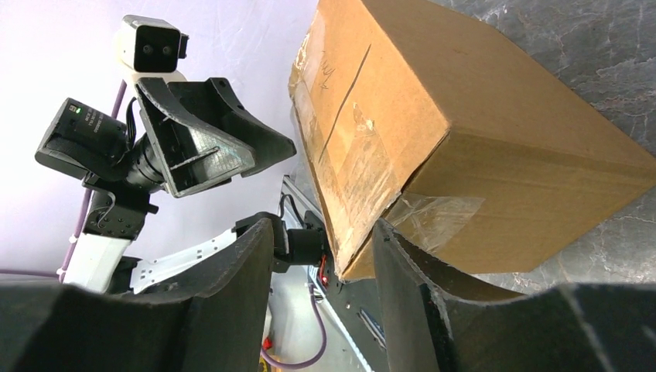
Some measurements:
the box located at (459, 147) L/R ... right
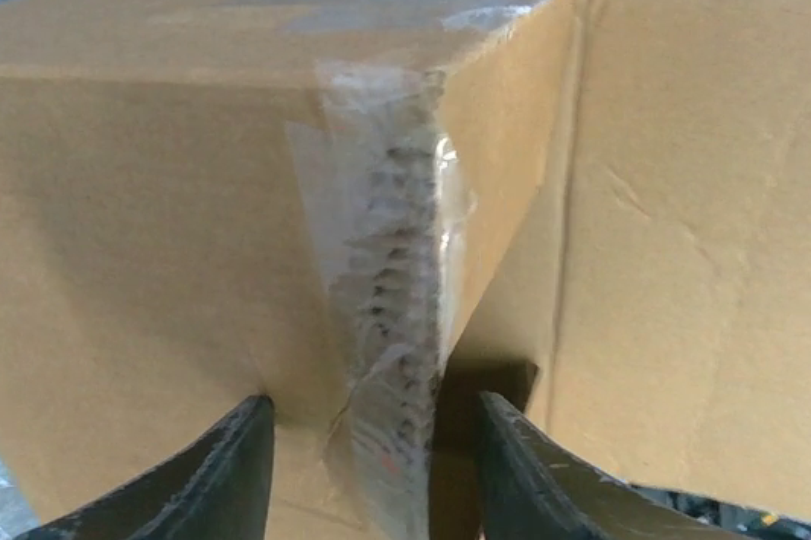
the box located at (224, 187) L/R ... left
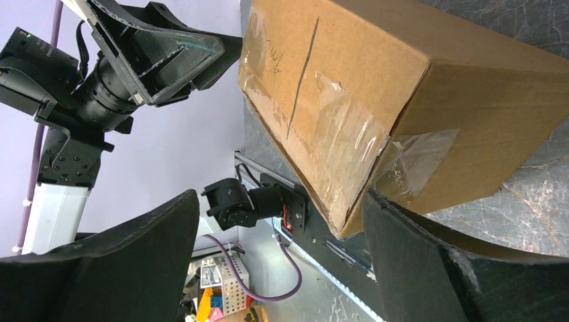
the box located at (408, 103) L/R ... right
